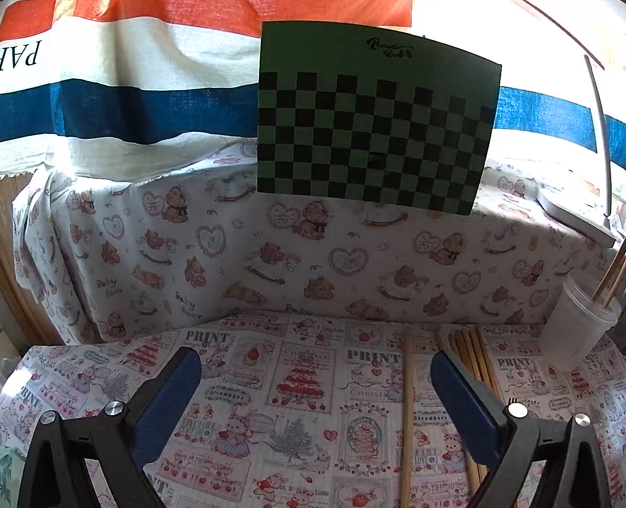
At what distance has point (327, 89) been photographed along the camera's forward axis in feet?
0.527

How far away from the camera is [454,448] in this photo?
0.529 feet

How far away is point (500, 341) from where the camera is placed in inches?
10.61

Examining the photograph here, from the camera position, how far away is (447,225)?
23.0cm

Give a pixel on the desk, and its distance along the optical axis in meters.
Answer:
[271,420], 0.186 meters

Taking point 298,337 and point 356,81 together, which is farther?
point 298,337

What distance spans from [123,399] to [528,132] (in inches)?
22.55

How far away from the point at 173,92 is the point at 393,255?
0.846 ft

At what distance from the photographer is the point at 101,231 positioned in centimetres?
25.9

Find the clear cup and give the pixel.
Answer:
[578, 326]

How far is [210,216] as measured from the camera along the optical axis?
9.59 inches

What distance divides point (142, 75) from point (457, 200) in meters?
0.304

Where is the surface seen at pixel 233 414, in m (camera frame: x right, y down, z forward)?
(-0.064, 0.128, 0.186)

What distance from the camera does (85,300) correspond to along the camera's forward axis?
0.307 meters

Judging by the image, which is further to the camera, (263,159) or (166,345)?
(166,345)

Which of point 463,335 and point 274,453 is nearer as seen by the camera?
point 274,453

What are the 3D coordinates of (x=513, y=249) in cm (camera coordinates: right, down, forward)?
(21.1, -0.9, 23.6)

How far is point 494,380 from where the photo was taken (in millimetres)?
218

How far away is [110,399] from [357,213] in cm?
28.7
